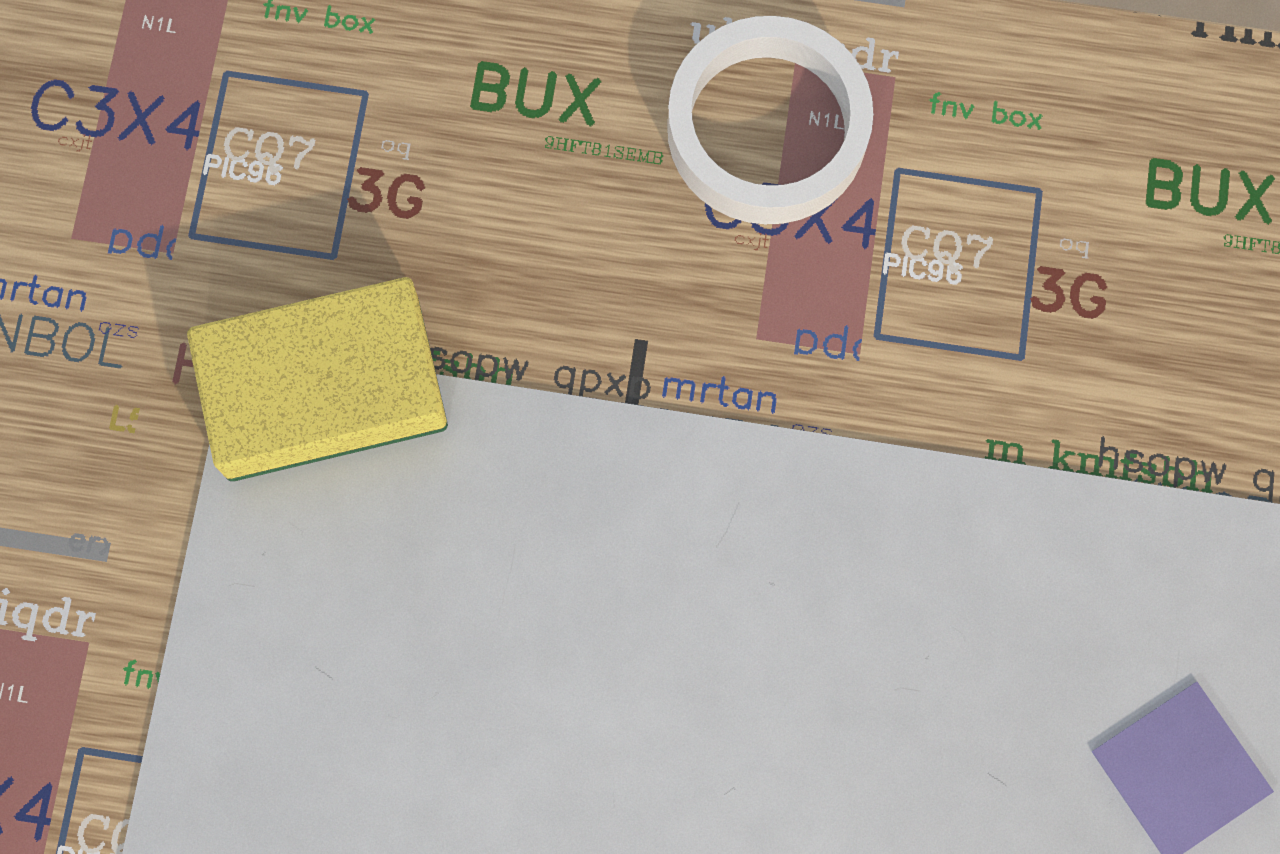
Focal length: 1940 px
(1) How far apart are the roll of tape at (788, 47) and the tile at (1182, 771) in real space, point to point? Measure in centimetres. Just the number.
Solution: 38.7
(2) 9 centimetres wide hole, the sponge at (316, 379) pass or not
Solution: Yes.
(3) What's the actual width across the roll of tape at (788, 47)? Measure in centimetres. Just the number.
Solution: 9.7
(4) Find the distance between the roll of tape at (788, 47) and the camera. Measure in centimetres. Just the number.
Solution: 94.5
